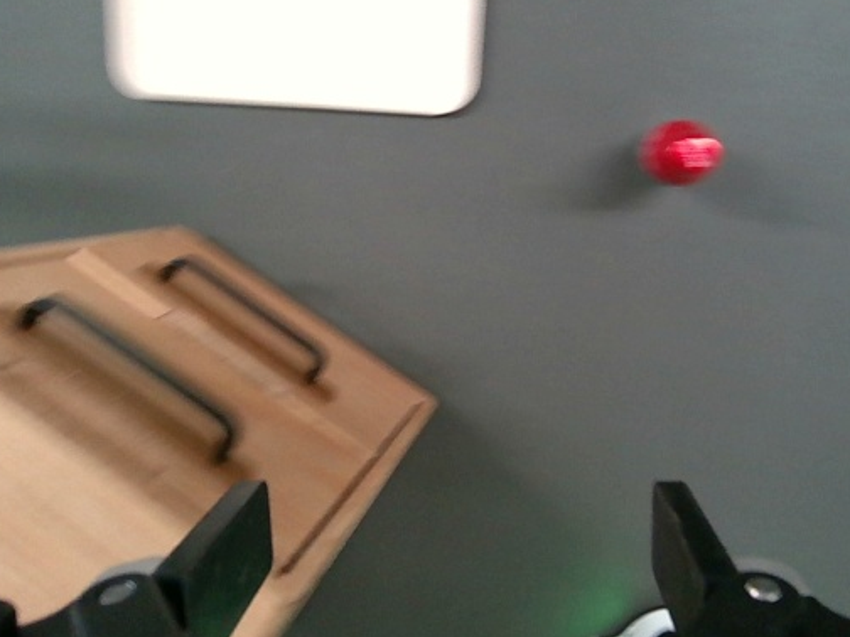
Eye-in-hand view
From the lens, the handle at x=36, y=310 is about 450 mm away.
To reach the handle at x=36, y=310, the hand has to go left.
